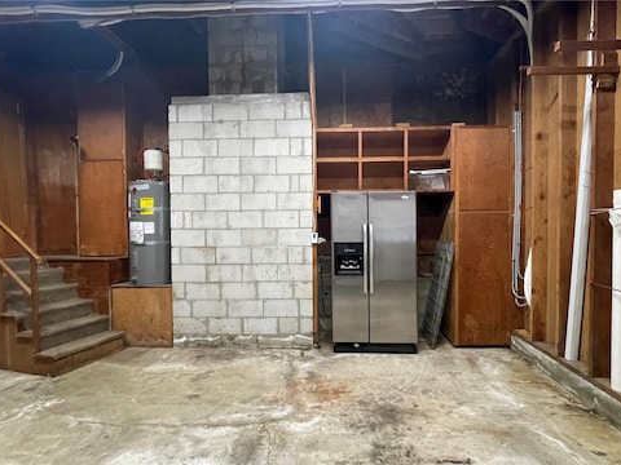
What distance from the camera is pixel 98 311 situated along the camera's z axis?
4.41 m

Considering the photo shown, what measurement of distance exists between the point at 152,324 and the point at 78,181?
2.39m

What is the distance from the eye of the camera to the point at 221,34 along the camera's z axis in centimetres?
433

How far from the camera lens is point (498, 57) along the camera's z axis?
166 inches

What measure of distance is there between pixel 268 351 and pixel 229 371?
0.60 meters

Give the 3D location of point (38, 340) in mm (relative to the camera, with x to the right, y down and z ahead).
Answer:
(-2447, 978, 3522)

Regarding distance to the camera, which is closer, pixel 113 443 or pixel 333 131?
pixel 113 443

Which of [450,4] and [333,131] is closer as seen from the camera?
[450,4]

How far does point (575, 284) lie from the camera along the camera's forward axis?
2747 millimetres

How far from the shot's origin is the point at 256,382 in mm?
3156

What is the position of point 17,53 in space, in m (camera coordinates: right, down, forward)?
(-3.89, -2.40, 5.22)

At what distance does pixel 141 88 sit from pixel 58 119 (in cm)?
129

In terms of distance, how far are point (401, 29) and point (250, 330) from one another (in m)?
3.92

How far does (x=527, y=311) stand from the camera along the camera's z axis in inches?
145

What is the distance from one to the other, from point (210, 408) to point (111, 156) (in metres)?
3.62

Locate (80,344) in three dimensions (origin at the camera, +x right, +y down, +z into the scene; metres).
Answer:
(-2.27, 1.11, 3.84)

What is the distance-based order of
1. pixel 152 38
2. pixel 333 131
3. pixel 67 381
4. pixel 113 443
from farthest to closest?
pixel 152 38, pixel 333 131, pixel 67 381, pixel 113 443

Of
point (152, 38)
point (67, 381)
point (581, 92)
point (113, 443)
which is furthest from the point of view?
point (152, 38)

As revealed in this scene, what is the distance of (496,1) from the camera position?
3.18m

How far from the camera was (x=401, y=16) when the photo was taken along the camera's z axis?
4.21 metres

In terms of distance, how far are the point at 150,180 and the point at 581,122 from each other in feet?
14.3

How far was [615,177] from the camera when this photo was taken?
8.02ft

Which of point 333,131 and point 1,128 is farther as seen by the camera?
point 1,128
